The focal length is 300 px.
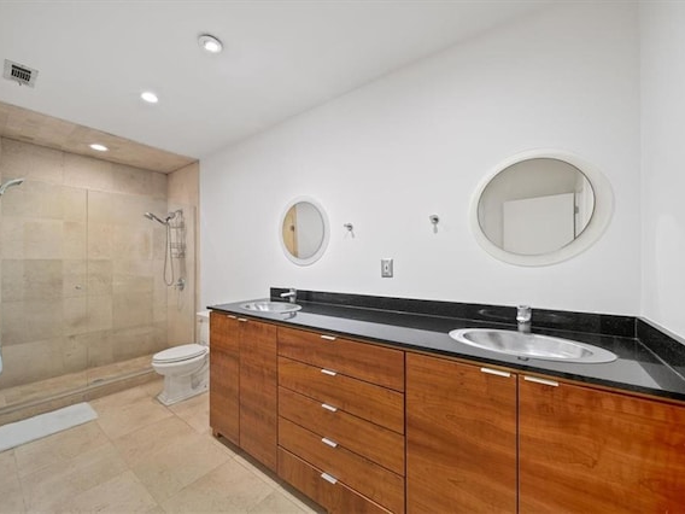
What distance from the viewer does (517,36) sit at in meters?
1.54

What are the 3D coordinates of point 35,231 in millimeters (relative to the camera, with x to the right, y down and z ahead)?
(-2973, -249, 2907)

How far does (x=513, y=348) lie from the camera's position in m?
1.41

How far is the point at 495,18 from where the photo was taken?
1.54 m

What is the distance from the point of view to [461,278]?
169cm

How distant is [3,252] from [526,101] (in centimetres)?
426

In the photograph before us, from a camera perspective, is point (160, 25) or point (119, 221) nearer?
point (160, 25)

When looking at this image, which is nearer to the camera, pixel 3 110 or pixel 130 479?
pixel 130 479

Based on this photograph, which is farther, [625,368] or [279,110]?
[279,110]

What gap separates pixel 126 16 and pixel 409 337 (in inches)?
80.4

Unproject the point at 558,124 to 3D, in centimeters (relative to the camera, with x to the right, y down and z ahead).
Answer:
(103, -63, 143)

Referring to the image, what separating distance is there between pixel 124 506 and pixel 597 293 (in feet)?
8.33

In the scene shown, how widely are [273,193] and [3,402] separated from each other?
2.78 meters

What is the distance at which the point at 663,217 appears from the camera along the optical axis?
106 centimetres

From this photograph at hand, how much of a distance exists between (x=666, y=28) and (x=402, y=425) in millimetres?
1720

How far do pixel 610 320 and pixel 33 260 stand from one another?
14.6 ft

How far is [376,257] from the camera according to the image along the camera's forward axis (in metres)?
2.03

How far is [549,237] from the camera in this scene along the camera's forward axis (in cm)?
147

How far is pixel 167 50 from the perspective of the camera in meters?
1.70

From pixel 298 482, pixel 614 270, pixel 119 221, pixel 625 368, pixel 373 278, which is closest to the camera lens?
pixel 625 368

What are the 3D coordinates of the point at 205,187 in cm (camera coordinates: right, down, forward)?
(-153, -77, 336)

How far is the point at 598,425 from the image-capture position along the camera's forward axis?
88 centimetres

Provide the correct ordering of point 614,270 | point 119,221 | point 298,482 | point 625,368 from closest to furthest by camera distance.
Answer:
point 625,368 < point 614,270 < point 298,482 < point 119,221
